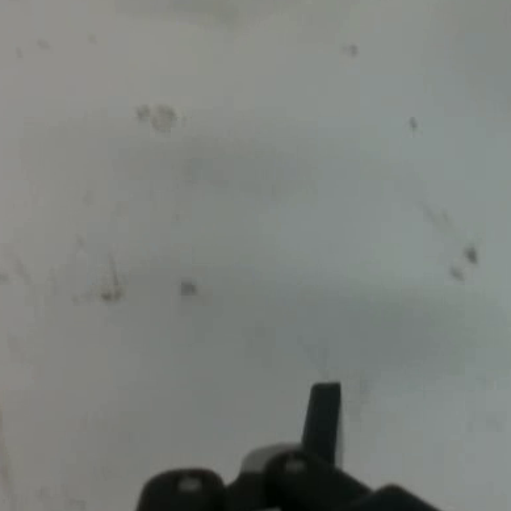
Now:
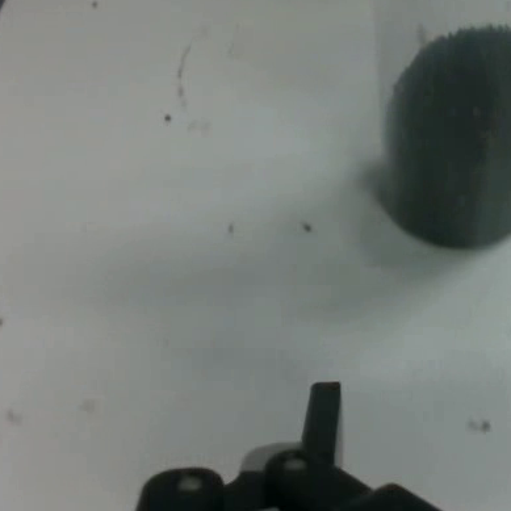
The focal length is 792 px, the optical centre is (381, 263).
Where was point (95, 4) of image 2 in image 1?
out of view
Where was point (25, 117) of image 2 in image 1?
out of view
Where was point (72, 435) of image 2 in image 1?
[75, 60]
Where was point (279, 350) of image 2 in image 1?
[214, 10]
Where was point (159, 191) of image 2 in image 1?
out of view
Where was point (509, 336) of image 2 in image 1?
[373, 2]
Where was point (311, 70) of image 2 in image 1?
out of view
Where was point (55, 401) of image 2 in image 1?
[63, 40]
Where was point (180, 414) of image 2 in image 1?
[147, 48]
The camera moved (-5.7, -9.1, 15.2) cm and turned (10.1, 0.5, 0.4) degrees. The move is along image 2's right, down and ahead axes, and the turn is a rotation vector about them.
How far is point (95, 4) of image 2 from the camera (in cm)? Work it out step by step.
In image 1: out of view, so can't triangulate
Depth ≈ 41.3 cm
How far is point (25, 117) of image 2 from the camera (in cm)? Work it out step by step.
In image 1: out of view, so can't triangulate
Depth ≈ 37.0 cm
